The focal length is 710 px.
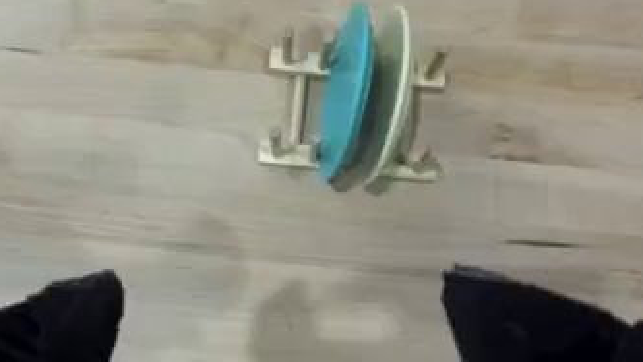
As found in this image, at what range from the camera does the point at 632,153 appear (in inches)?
20.84

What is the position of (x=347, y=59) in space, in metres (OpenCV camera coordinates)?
(0.015, -0.075, 0.449)

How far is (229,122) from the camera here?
0.521 m

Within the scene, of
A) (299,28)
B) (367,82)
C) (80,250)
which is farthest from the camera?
(299,28)

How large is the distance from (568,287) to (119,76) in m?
0.359

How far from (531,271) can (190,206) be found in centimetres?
24.8

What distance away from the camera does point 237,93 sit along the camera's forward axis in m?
0.525

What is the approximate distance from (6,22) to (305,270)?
290mm

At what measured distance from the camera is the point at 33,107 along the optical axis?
517 millimetres

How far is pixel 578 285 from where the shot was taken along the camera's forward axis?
0.511 m

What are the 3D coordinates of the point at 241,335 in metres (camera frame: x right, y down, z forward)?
(-0.057, 0.110, 0.495)

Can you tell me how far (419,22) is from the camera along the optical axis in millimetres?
540

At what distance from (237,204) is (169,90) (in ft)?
0.325

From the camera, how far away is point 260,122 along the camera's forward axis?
52.2cm

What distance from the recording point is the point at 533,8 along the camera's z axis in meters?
0.545

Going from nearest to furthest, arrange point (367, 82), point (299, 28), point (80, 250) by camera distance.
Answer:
point (367, 82)
point (80, 250)
point (299, 28)

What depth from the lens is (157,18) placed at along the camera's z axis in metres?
0.532

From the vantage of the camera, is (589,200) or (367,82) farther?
(589,200)

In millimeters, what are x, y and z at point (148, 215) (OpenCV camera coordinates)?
(-126, 25, 506)

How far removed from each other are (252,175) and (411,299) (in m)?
0.145

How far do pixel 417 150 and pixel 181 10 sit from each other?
20.3 cm

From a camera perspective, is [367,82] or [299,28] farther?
[299,28]

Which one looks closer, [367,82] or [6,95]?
[367,82]
